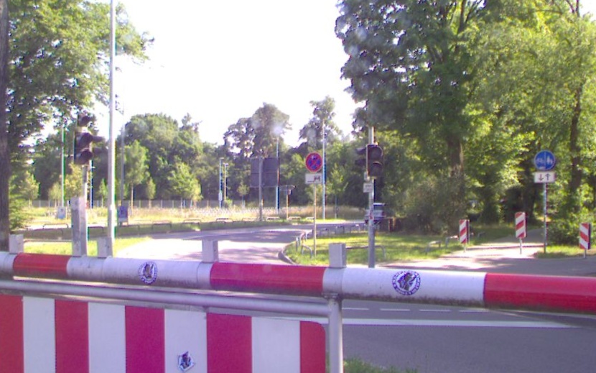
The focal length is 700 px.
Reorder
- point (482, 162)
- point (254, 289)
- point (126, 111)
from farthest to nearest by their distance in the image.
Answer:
point (482, 162)
point (126, 111)
point (254, 289)

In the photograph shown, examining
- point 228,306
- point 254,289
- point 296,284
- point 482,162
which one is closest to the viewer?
point 228,306

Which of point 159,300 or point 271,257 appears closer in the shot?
point 159,300

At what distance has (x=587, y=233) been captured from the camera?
22044 mm

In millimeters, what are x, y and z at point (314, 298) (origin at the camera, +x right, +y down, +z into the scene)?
(275, 1926, 12682)

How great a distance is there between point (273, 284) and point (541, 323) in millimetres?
5800

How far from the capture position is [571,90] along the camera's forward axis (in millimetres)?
25316

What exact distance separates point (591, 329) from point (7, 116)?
9.09m

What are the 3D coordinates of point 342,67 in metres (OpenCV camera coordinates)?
(2.46, -6.59, 41.53)

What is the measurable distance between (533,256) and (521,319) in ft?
40.7

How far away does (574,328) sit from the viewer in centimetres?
1064

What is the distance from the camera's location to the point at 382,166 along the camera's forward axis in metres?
17.1

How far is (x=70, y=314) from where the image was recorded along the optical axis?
327 inches

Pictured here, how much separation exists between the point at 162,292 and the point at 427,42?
24.6 m

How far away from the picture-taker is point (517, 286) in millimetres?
15161

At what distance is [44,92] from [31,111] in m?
3.38

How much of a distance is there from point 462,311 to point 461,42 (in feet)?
78.5

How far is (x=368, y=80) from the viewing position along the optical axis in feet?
124

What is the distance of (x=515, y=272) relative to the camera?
18.8 meters

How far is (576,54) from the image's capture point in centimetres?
2317

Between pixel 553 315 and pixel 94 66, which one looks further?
pixel 94 66

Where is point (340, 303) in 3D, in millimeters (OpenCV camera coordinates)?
(697, 1910, 12087)

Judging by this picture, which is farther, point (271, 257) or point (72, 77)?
point (72, 77)
